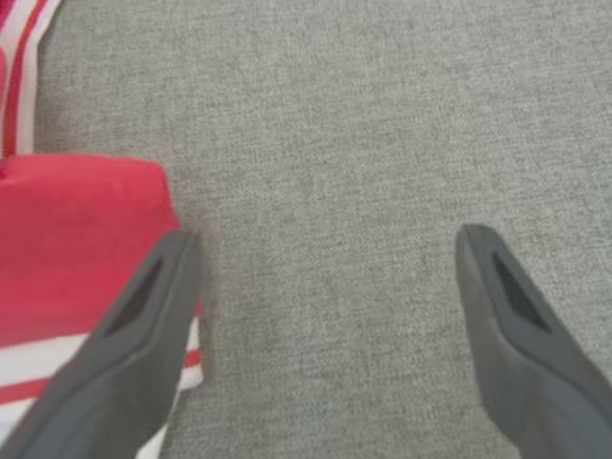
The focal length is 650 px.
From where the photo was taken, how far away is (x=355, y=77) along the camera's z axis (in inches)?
7.20

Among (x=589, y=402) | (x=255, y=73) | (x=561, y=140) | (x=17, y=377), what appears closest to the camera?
(x=589, y=402)

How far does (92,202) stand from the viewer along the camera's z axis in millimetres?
149

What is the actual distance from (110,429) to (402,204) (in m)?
0.103

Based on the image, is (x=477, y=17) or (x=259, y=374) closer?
(x=259, y=374)

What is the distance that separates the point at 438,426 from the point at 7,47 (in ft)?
0.528

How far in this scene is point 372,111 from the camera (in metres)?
0.177

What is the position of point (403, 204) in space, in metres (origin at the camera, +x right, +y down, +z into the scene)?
(0.025, -0.007, 0.163)

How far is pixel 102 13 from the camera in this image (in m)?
0.208

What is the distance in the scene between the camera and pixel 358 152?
0.172 metres

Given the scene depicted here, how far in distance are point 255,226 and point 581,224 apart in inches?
3.25

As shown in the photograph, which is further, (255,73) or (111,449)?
(255,73)

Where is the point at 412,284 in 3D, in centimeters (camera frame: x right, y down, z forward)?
(2.6, 1.3, 15.4)

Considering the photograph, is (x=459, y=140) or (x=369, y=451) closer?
(x=369, y=451)

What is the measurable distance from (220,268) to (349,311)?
1.37 inches

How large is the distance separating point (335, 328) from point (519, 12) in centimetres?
11.2

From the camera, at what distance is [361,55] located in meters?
0.186

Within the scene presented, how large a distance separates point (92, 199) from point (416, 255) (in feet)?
0.255

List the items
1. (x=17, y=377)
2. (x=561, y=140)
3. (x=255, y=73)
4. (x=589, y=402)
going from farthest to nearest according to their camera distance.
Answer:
1. (x=255, y=73)
2. (x=561, y=140)
3. (x=17, y=377)
4. (x=589, y=402)

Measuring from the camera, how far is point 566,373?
78 mm

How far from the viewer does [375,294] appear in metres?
0.154

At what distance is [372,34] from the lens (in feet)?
0.622

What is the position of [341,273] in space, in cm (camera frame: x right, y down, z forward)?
(0.9, 1.1, 15.7)
